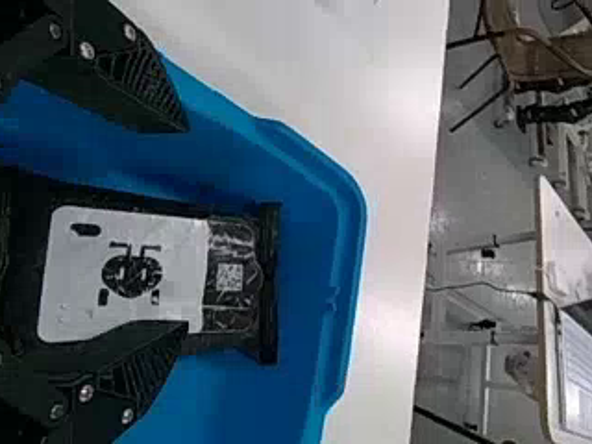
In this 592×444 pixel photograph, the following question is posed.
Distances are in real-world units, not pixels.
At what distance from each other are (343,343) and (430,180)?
0.955ft

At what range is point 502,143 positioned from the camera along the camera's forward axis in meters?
2.704

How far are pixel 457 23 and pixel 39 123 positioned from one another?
2.781 m

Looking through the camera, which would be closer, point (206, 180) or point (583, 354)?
point (206, 180)

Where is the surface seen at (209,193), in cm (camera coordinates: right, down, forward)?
(-4.9, -1.7, 23.7)

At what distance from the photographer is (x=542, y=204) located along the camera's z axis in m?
0.905

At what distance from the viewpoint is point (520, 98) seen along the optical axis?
10.246 feet

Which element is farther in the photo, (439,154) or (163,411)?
(439,154)

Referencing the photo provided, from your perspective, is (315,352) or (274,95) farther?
(274,95)

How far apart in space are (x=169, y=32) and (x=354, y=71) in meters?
0.182

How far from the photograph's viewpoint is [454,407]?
5.865 feet

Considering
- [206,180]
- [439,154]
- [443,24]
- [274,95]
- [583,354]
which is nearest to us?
[206,180]

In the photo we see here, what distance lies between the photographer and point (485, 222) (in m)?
2.355

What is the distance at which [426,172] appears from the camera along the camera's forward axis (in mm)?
439

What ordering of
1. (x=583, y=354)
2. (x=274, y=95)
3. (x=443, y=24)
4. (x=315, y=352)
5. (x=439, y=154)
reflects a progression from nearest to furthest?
1. (x=315, y=352)
2. (x=274, y=95)
3. (x=443, y=24)
4. (x=583, y=354)
5. (x=439, y=154)

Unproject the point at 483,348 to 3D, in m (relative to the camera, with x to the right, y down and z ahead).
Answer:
(0.969, 0.656, 1.996)

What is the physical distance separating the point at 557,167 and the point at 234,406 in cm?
400.3

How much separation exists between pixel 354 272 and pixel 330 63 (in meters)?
0.213

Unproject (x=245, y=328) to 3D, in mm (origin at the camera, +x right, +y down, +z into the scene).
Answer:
(-26, 55, 210)

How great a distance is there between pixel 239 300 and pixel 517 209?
2.956 m

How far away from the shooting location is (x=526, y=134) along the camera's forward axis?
3073 mm

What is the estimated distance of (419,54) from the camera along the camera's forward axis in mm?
469

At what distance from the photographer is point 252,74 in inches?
11.29
